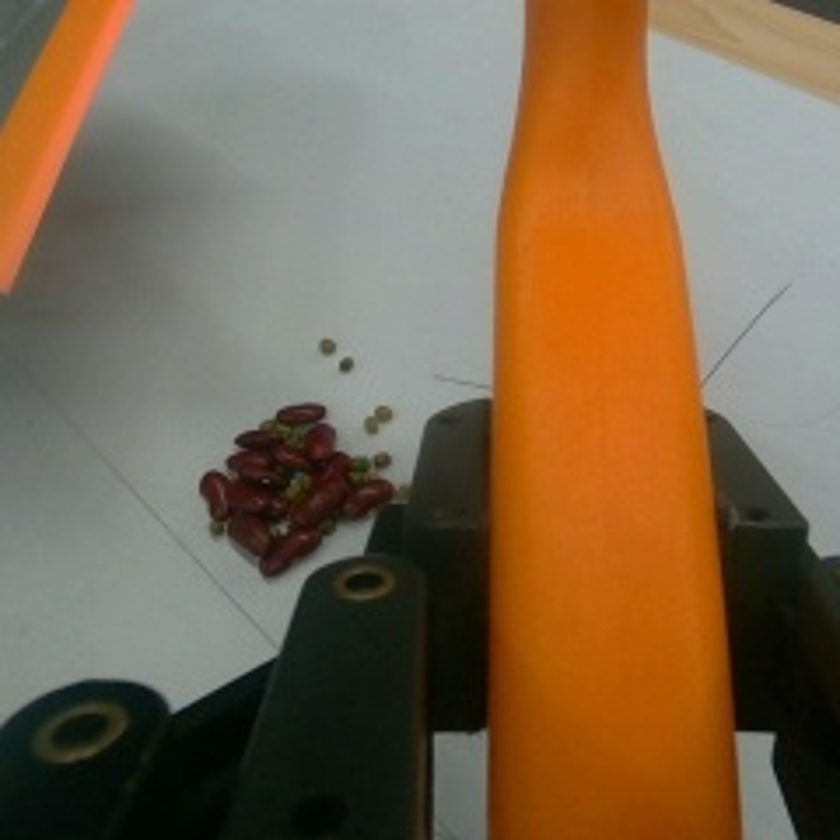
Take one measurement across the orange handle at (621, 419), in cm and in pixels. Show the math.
Actual size ≈ 2.2 cm
Endpoints: (495, 419), (701, 419)
Apparent size = 701 - 495 = 206 px
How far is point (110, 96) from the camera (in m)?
0.333
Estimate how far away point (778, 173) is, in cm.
29.1
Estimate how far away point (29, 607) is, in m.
0.197
